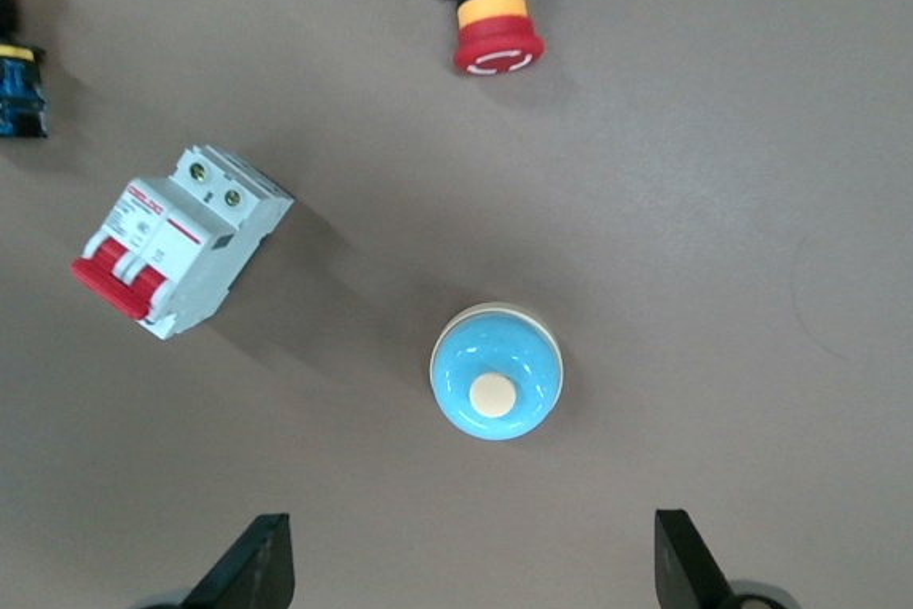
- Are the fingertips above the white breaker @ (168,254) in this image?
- No.
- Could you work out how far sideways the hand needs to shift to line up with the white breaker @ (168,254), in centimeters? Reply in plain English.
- The side-to-side move that centers the gripper on the white breaker @ (168,254) is 11.9 cm left.
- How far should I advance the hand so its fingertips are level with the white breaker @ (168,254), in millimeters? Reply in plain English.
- Looking down the gripper's axis, the fingertips are behind the white breaker @ (168,254) by 78 mm.
